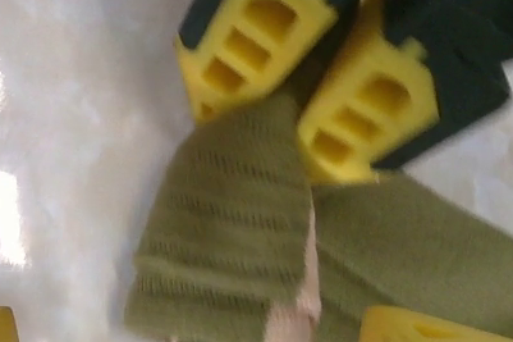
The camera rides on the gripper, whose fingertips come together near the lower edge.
Operator: In the gripper's frame, what's the up/down move from the current aim to the green fabric near (225,241)?
Robot: 0.2 inches up
Operator: How far do the fingertips need to slide left or right to match up with the green fabric near (225,241)?
Robot: 0.3 inches right
